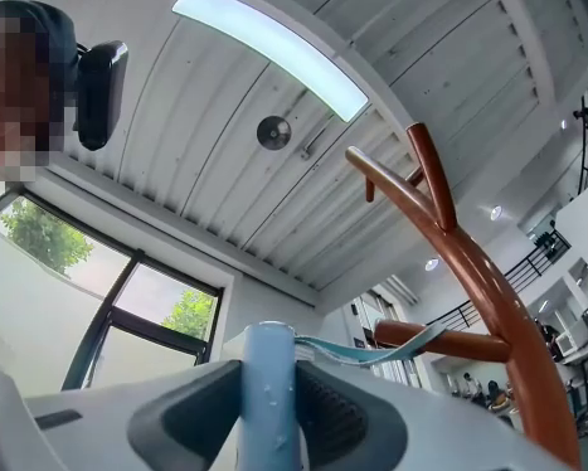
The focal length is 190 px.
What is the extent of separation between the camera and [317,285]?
2.49 metres

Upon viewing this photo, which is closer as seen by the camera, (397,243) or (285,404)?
(285,404)

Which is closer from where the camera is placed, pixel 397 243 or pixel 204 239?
pixel 204 239

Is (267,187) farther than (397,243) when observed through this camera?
No

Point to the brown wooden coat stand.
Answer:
(491, 305)

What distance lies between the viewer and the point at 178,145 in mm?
1345

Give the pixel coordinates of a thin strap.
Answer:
(372,357)

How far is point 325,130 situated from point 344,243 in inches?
46.08

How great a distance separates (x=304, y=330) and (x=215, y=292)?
3.605 ft

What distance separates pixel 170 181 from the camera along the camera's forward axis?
59.58 inches

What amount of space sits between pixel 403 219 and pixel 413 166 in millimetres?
571

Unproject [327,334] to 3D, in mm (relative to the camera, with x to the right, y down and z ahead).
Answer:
(471, 1267, 2266)

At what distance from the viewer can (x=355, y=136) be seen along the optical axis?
1467mm

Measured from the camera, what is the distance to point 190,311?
62.14 inches

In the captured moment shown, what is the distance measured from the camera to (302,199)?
1761mm

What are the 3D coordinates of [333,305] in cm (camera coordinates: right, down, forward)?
(51.9, 88.4, 233.4)

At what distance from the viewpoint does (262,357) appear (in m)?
0.09

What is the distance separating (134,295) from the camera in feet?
4.17

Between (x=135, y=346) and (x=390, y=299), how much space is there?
6145 mm
